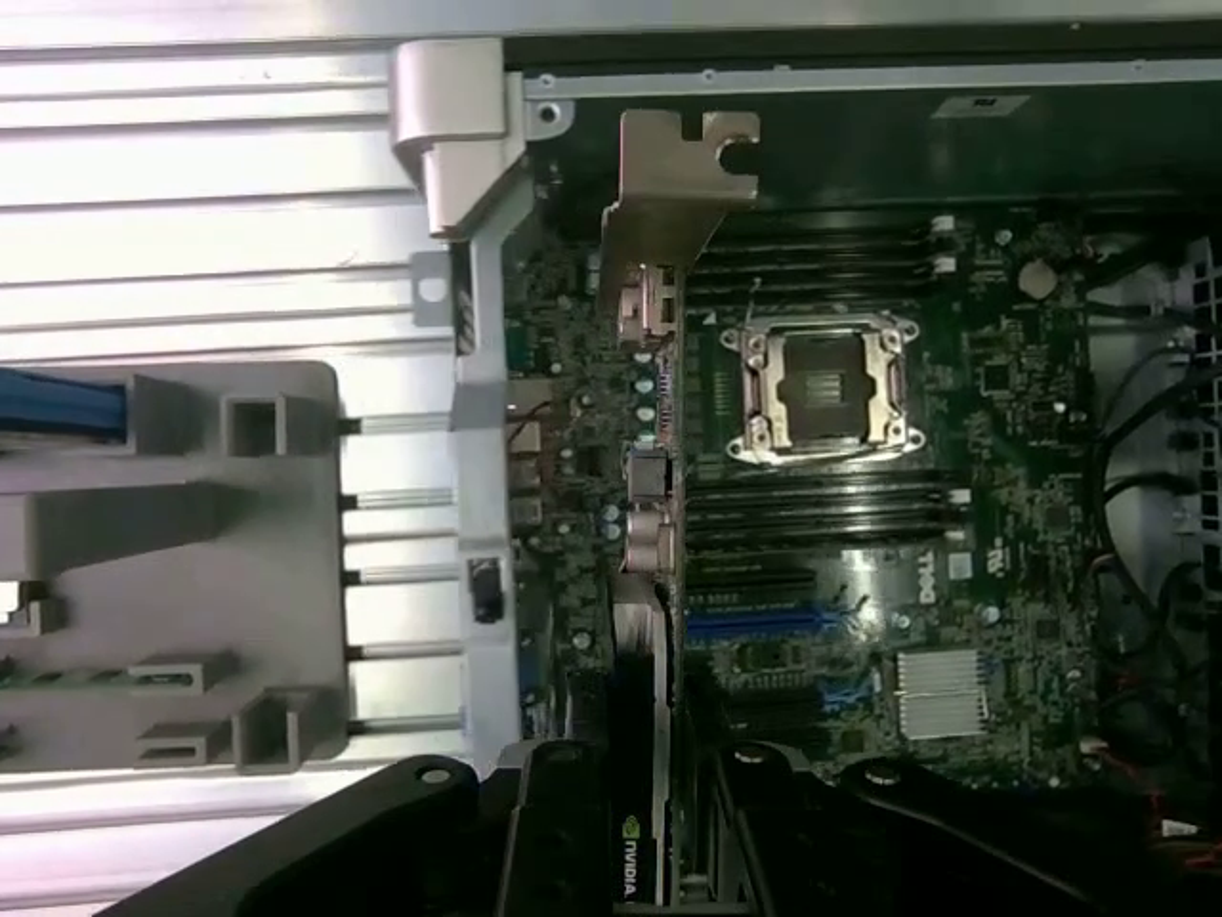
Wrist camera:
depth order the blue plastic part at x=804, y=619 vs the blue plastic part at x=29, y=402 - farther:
the blue plastic part at x=804, y=619
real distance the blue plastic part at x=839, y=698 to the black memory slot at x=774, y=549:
3 inches
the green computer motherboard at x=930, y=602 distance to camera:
15 inches
